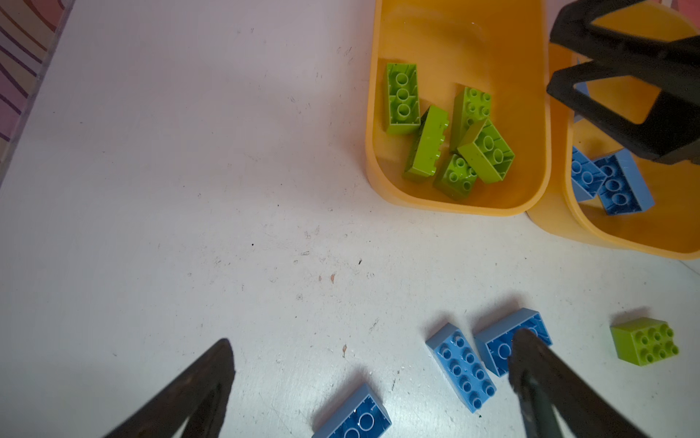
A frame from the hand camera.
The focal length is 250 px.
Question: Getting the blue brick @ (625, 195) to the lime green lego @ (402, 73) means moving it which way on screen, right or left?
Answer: Left

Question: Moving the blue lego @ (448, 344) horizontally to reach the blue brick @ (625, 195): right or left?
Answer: Right

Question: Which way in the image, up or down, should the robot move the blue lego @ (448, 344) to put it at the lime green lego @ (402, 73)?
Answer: Up

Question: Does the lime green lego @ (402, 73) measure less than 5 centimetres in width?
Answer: Yes

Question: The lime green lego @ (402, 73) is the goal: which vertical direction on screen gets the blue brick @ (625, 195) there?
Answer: Up

